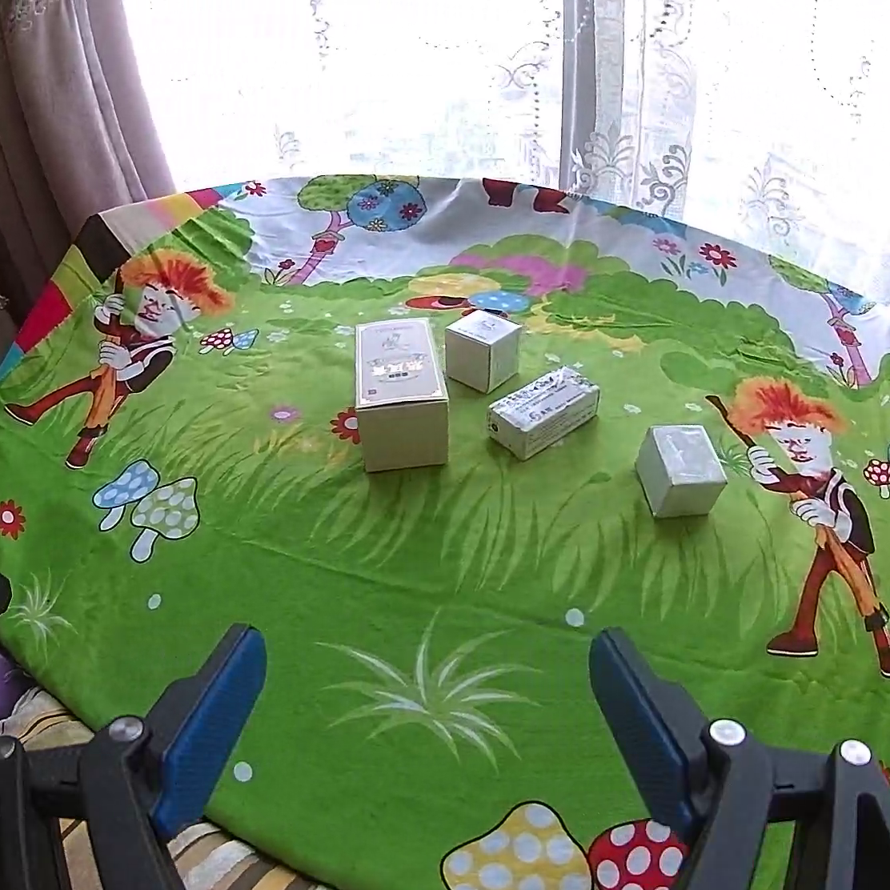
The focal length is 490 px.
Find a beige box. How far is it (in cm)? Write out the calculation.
Location: (401, 390)
Endpoints: (355, 399), (446, 389)
Size in the image = √((446 - 355)² + (399 - 389)²) = 92 px
True size ≈ 5.1 cm
Distance = focal length × true size / size in the image = 490 × 5.1 / 92 = 27.2 cm
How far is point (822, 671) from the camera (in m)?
0.20
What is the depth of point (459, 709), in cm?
21.0
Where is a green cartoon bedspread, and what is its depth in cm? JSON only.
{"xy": [165, 480], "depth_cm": 30.7}
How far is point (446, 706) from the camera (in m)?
0.21
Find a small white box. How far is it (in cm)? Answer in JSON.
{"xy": [681, 473], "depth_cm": 24.7}
